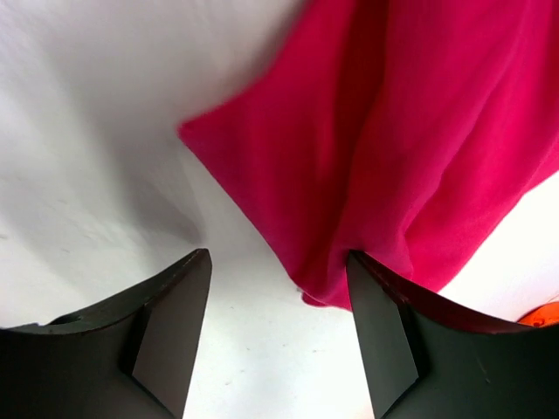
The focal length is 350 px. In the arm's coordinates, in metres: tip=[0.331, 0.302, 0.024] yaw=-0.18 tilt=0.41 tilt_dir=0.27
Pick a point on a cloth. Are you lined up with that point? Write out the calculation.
Cloth: at (398, 126)
Going straight down, the gripper lands at: (271, 245)
Gap right in the image ~ 0.043 m
Gap up in the image ~ 0.057 m
Image right, in the arm's axes = (cos(yaw), sin(yaw)) = (cos(-0.18), sin(-0.18)) = (0.984, -0.179)
Image up, in the arm's axes = (-sin(yaw), cos(yaw)) = (0.179, 0.984)
Move = gap right * image right + gap up * image up = 0.043 * (0.984, -0.179) + 0.057 * (0.179, 0.984) = (0.053, 0.048) m
Goal = tip + move = (0.331, 0.302) + (0.053, 0.048) = (0.384, 0.350) m
Length of the move = sqrt(0.053**2 + 0.048**2) = 0.072 m
Lined up (within 0.02 m)? 0.072 >= 0.02, so no
